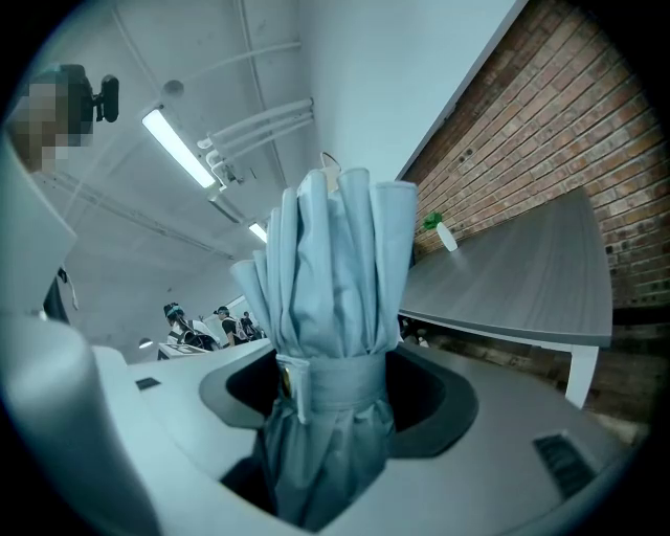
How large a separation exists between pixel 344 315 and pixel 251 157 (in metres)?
2.93

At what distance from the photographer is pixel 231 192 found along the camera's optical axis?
6.438ft

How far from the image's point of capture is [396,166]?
1.07m

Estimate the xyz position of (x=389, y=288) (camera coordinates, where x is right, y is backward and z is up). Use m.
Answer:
(0.028, -0.078, -0.013)

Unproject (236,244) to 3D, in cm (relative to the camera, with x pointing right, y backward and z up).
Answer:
(-305.7, -439.2, 60.0)

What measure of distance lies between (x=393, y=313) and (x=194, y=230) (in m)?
4.09

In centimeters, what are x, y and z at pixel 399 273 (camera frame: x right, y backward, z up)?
(3.4, -7.8, -0.5)

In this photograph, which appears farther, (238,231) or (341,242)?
(238,231)

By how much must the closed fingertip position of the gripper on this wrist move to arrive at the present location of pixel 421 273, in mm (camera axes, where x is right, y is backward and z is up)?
(584, -861, -14)

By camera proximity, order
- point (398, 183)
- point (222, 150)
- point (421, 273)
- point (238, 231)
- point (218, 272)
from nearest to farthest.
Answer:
point (398, 183), point (421, 273), point (222, 150), point (238, 231), point (218, 272)

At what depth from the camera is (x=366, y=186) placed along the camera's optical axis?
0.252ft

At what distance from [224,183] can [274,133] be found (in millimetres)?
928

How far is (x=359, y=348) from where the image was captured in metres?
0.08

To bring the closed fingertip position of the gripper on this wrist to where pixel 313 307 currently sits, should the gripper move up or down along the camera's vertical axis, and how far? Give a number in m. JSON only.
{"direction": "up", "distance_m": 0.031}

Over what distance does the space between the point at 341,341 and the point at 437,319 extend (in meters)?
0.51

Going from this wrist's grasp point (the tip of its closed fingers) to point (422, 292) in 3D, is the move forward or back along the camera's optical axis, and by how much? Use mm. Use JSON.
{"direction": "forward", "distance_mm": 579}

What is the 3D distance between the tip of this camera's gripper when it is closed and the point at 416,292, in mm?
770

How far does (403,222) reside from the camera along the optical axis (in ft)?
0.25

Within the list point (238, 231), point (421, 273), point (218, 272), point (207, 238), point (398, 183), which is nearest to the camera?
point (398, 183)

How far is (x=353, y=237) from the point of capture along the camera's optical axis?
8.0 centimetres

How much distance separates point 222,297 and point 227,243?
6.782ft

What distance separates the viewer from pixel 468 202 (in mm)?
824

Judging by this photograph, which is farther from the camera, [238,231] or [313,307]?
[238,231]

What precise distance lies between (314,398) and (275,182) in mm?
3605

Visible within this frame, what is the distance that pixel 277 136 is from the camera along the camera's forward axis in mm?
1563

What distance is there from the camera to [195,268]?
3818 millimetres

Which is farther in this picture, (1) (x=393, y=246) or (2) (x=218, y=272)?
(2) (x=218, y=272)
